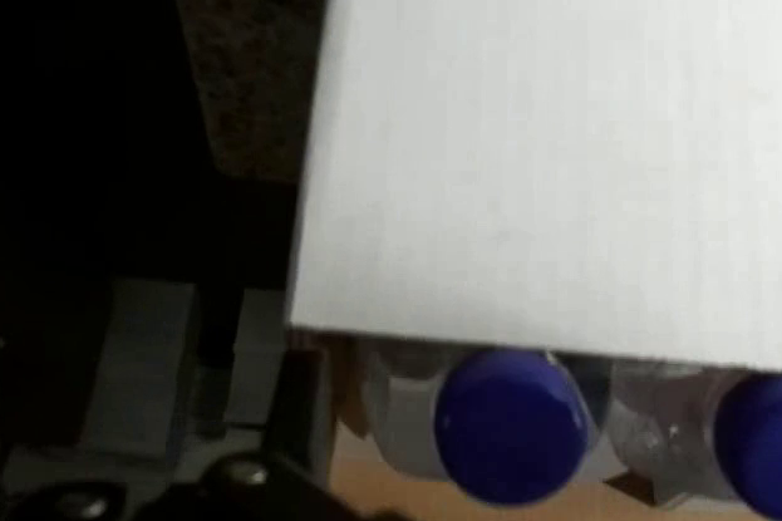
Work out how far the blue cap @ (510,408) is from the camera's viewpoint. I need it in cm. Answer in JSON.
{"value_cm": 18.3}
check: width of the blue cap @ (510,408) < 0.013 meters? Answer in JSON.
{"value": false}
